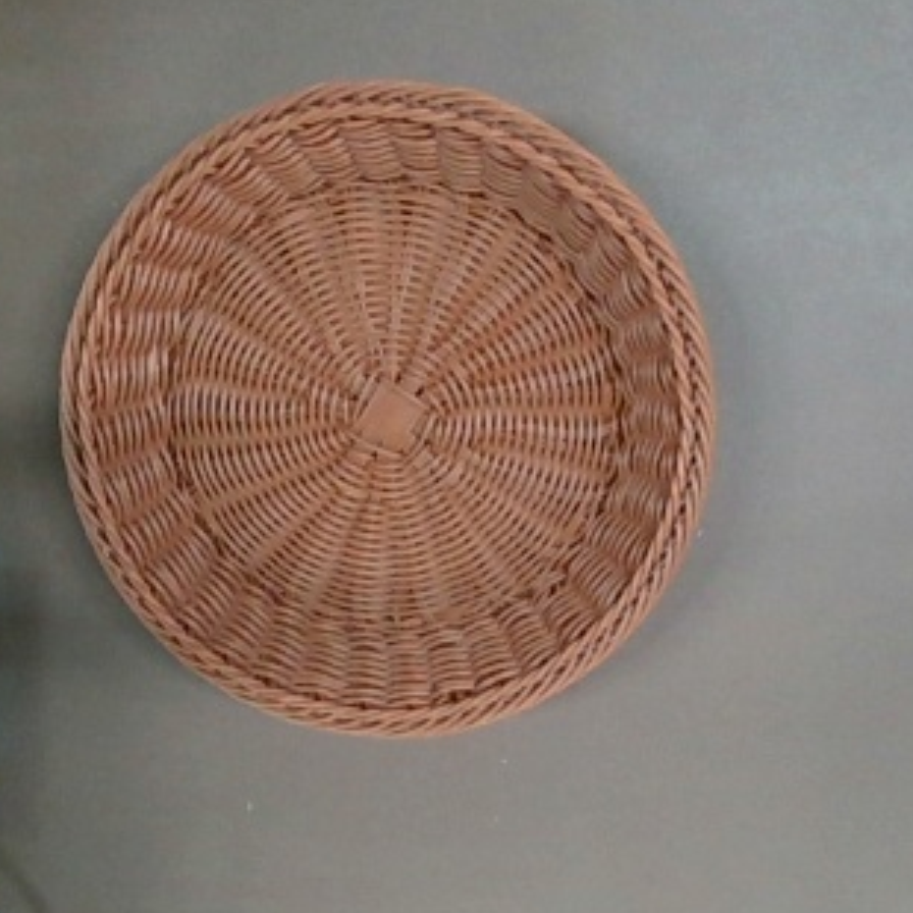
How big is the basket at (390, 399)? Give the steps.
Physical size ≈ 28.9 cm
Edge pixels: (387, 83), (387, 734)
Apparent size = 734 - 83 = 651 px
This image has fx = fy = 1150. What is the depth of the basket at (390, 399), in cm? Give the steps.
Distance = focal length × physical size / apparent size = 1150 × 28.9 / 651 = 51.1 cm
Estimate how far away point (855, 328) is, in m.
0.545
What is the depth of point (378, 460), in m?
0.555
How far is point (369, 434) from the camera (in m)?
0.551
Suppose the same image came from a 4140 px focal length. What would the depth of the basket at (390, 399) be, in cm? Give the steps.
Distance = focal length × physical size / apparent size = 4140 × 28.9 / 651 = 183.8 cm
